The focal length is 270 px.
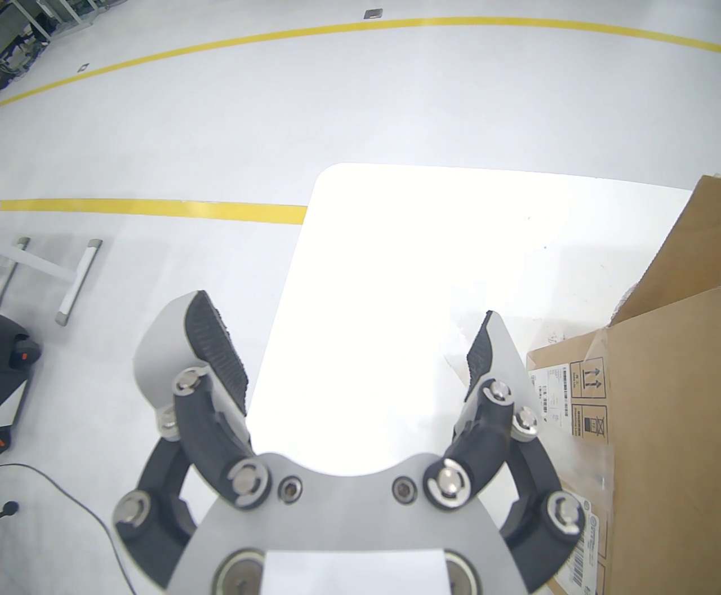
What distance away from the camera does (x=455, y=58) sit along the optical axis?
55.27 inches

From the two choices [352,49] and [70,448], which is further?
[352,49]

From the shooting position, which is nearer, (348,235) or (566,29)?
(348,235)

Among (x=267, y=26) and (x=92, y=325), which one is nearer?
(x=92, y=325)

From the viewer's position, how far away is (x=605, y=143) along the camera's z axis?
3.670 feet

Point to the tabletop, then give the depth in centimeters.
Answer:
(421, 224), 44.1 centimeters

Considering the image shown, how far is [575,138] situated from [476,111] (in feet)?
1.53

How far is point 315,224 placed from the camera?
0.48 meters

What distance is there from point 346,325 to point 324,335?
3.7 centimetres

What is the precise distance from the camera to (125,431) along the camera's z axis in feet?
3.44

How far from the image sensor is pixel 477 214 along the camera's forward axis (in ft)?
1.41

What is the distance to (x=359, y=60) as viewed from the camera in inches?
59.61

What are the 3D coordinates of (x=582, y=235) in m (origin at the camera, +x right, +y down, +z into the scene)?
(0.351, -0.098, 0.391)

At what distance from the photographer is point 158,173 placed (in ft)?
4.84

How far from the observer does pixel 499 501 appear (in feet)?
0.99

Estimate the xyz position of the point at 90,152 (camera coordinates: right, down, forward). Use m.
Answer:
(-1.737, -0.984, 1.657)

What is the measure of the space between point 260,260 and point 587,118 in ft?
5.47

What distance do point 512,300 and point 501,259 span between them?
6.6 cm
